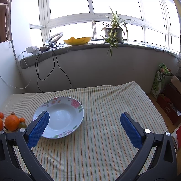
Input: Estimate, in the real 3D scene, the distance from the white flowered plate at (61, 116) to the yellow bowl at (77, 40). Report lengths in meters. Answer in JSON.
Output: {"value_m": 0.432}
Input: Estimate, in the real 3D scene, the distance from the table at (104, 139) to point (99, 33). Report lengths in meters. Answer in JSON.
Output: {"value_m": 1.280}
Input: Estimate, in the real 3D scene, the distance from point (48, 105) to the potted plant at (113, 32). Report lengths in meters. Answer in JSON.
Output: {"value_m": 0.468}
Input: Estimate, in the real 3D scene, the distance from point (118, 139) to point (75, 42). Report lengths in meters. Answer in JSON.
Output: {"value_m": 0.528}
Input: Estimate, in the real 3D scene, the distance from point (109, 128) to point (58, 122). Report lengths in meters. Answer in JSON.
Output: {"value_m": 0.164}
Input: Work out how far the yellow bowl at (77, 40) is from the camera's viewpoint. Report lengths in meters. Answer in JSON.
Output: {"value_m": 0.450}
Input: In this picture, how far from the camera is the table at (104, 139)? Report lengths in meters. Answer in JSON.
Output: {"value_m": 0.204}
Input: So how far away from us is the potted plant at (113, 32) in this picture? Report lengths in meters. Answer in JSON.
Output: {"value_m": 0.368}
